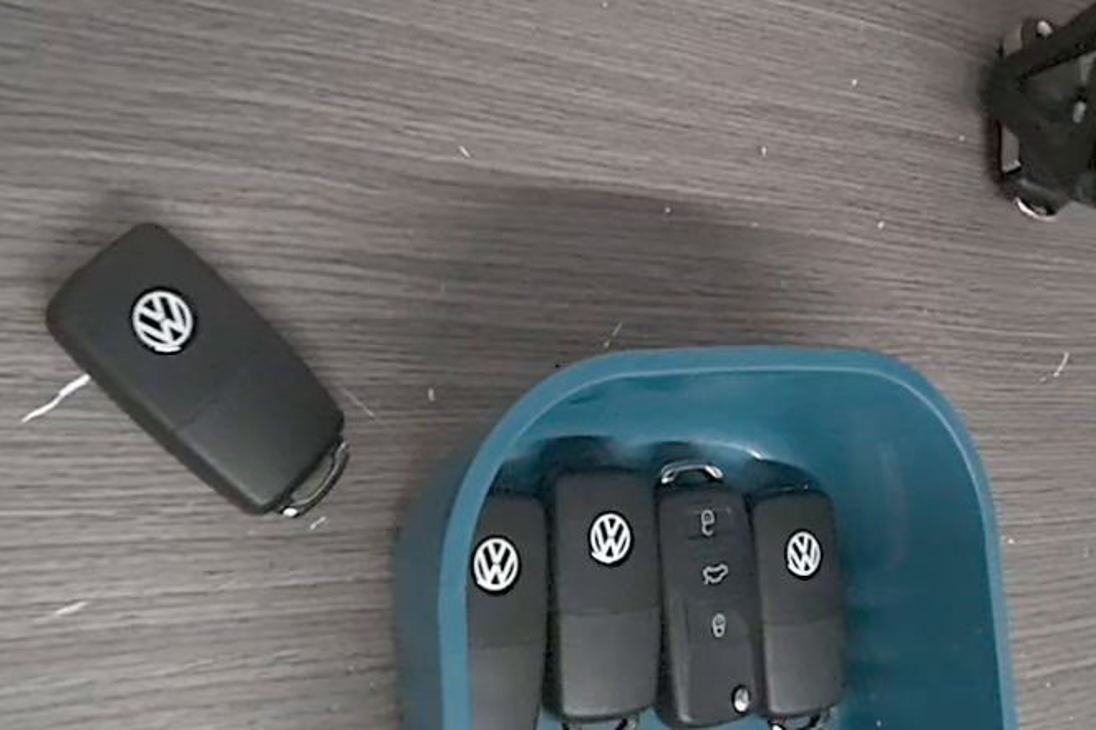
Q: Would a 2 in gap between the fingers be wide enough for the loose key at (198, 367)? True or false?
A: True
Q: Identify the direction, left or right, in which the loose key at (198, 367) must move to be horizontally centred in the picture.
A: Right
